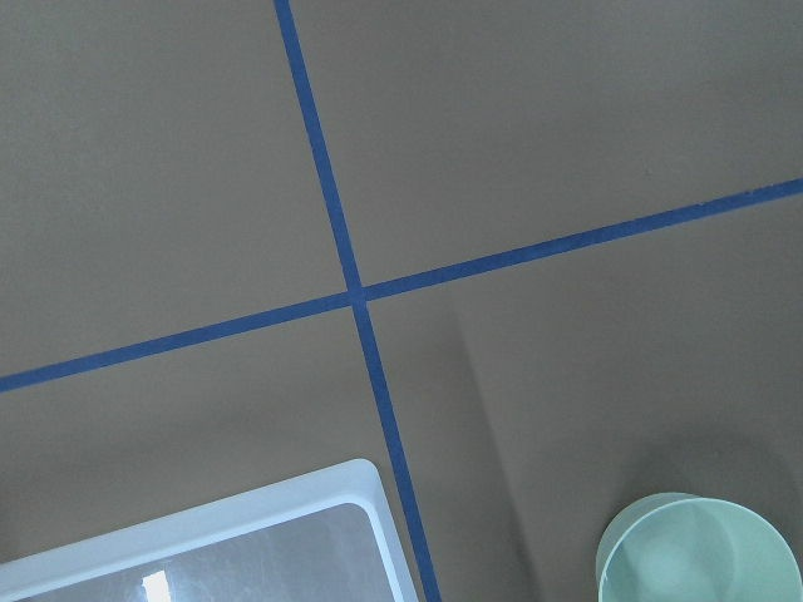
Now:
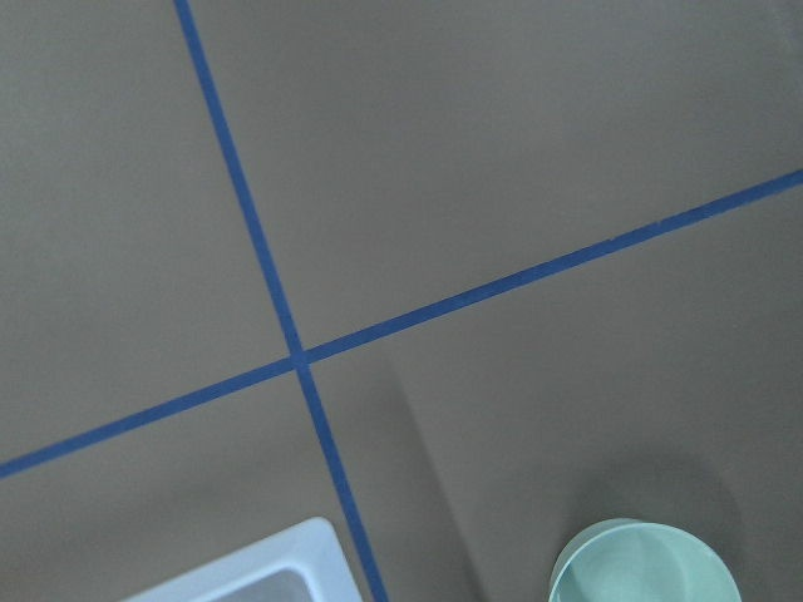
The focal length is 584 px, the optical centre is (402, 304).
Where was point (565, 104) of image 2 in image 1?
[667, 51]
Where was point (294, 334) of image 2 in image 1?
[353, 269]
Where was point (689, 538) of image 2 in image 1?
[751, 518]
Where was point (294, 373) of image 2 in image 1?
[350, 309]
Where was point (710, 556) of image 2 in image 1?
[772, 538]
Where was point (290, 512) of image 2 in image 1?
[333, 453]
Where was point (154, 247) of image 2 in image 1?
[214, 161]
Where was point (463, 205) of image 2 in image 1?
[548, 148]
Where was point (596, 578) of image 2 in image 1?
[645, 551]
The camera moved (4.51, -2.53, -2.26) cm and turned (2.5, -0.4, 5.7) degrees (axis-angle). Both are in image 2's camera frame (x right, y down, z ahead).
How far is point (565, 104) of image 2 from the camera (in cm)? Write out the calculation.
In image 1: (667, 51)
Lens distortion: small
Corrected for the turn = (667, 51) rotated by (-2.5, 0.4, -5.7) degrees = (642, 55)
Shift in x = 642 - 565 = 77 px
Pixels from centre = 642 - 402 = 240 px
Depth = (focal length * move right - pixels from centre * move ahead) / shift = (584 * 4.51 - 240 * (-2.26)) / 77 = (2633.84 - (-542.4)) / 77 = 3176.24 / 77 = 41.2 cm
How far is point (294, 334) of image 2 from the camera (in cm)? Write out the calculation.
In image 1: (353, 269)
Lens distortion: small
Corrected for the turn = (353, 269) rotated by (-2.5, 0.4, -5.7) degrees = (355, 299)
Shift in x = 355 - 294 = 61 px
Pixels from centre = 355 - 402 = -47 px
Depth = (focal length * move right - pixels from centre * move ahead) / shift = (584 * 4.51 - (-47) * (-2.26)) / 61 = (2633.84 - 106.22) / 61 = 2527.62 / 61 = 41.4 cm
